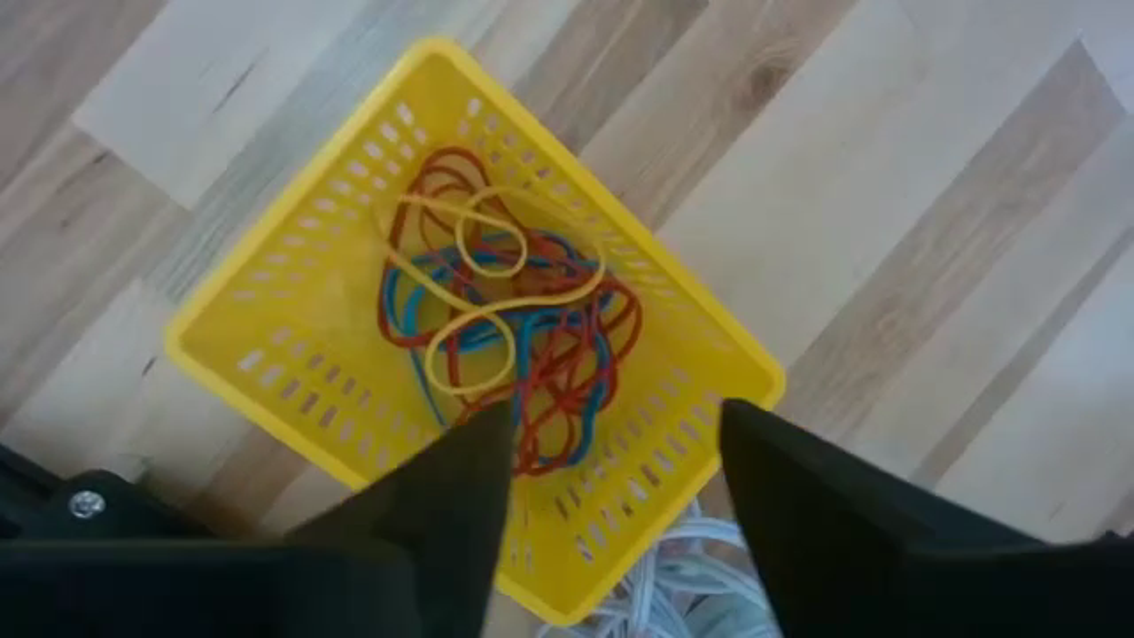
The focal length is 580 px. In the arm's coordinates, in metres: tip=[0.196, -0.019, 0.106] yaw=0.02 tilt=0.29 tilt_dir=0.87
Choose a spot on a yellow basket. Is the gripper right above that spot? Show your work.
Yellow basket: at (273, 337)
Spot straight below the gripper: (541, 338)
Gap right in the picture ≈ -0.090 m
Gap up in the picture ≈ 0.006 m
Picture right, in the arm's axes = (cos(yaw), sin(yaw)) = (cos(0.02), sin(0.02)) = (1.000, 0.020)
Picture up, in the arm's axes = (-sin(yaw), cos(yaw)) = (-0.020, 1.000)
Move = gap right × picture right + gap up × picture up = -0.090 × (1.000, 0.020) + 0.006 × (-0.020, 1.000) = (-0.090, 0.004) m
Target = tip + move = (0.196, -0.019) + (-0.090, 0.004) = (0.106, -0.015) m
Length of the move = √((-0.090)² + 0.004²) = 0.090 m
Lined up (within 0.02 m)? 0.090 ≥ 0.02, so no
